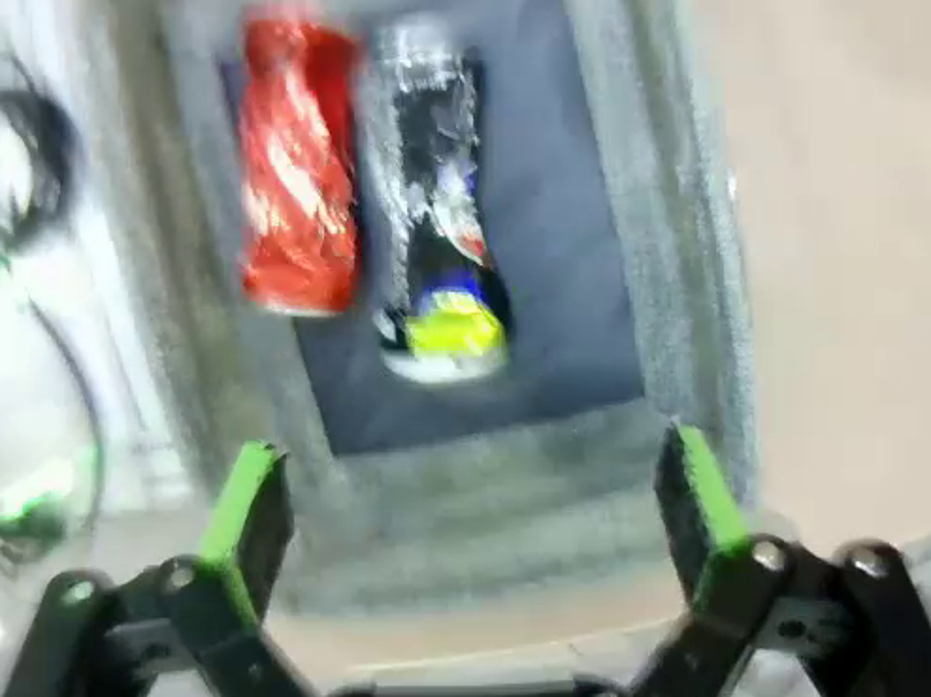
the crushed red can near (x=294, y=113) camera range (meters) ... 0.267
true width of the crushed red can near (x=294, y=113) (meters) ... 0.045
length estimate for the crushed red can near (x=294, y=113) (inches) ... 4.8
